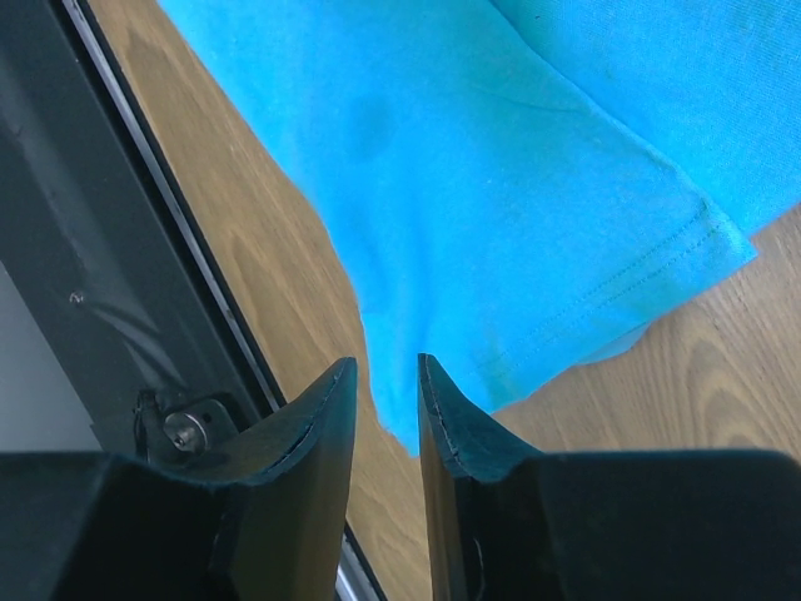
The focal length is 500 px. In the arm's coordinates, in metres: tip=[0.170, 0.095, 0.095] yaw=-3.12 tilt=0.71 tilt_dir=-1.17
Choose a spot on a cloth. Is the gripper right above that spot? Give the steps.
Cloth: pixel (530, 178)
Going straight down, the gripper lands at: (437, 318)
Error right in the picture ≈ 0.036 m
Error up in the picture ≈ 0.056 m
Picture right, in the arm's axes = (cos(yaw), sin(yaw)) = (cos(-3.12), sin(-3.12)) = (-1.000, -0.022)
Picture up, in the arm's axes = (-sin(yaw), cos(yaw)) = (0.022, -1.000)
Move = error right · picture right + error up · picture up = 0.036 · (-1.000, -0.022) + 0.056 · (0.022, -1.000) = (-0.035, -0.057) m
New position = tip + move = (0.170, 0.095) + (-0.035, -0.057) = (0.135, 0.038) m
Distance to move = √((-0.035)² + (-0.057)²) = 0.067 m
Lined up (within 0.02 m)? 0.067 ≥ 0.02, so no
